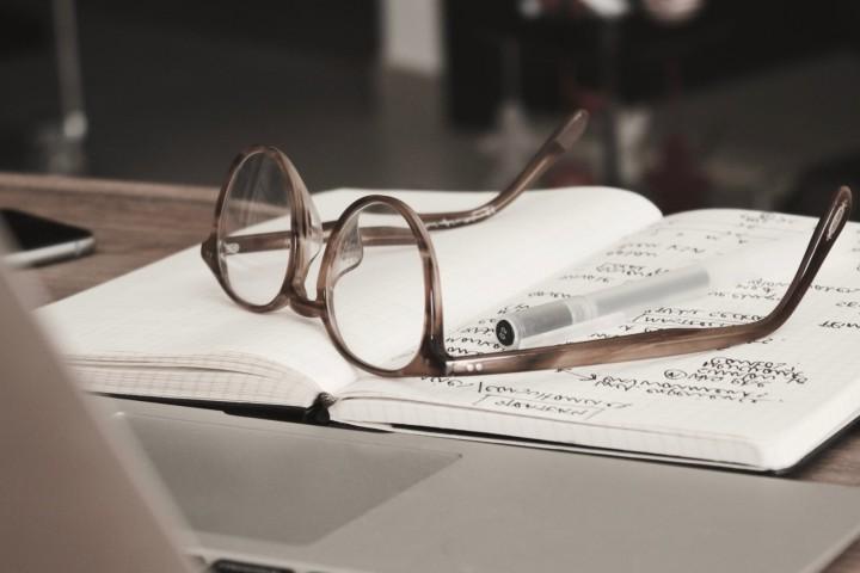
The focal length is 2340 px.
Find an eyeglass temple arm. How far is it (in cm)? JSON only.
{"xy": [669, 337], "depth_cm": 64.8}
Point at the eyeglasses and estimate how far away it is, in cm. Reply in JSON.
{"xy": [411, 278], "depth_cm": 71.1}
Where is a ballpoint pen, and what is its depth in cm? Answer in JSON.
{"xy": [639, 294], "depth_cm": 68.9}
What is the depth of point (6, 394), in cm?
44.9
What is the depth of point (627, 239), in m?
0.770
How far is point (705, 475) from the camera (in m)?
0.583
